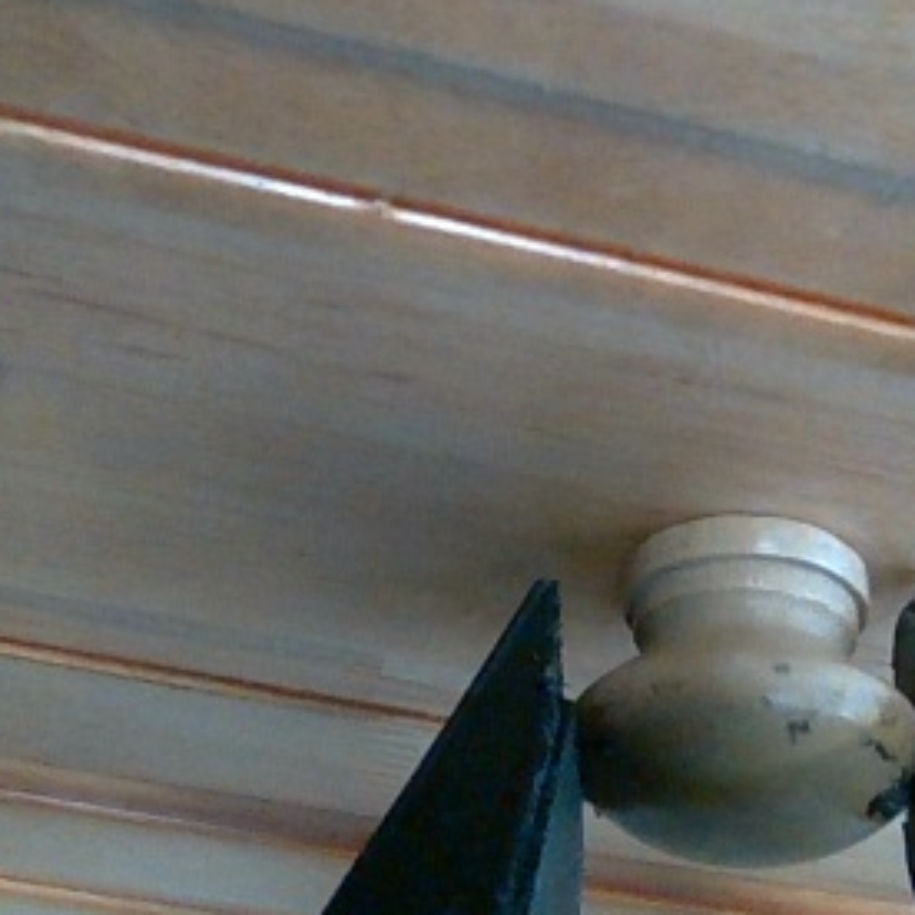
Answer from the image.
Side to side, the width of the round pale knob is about 2.0 cm.
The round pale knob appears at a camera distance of 8.2 cm.
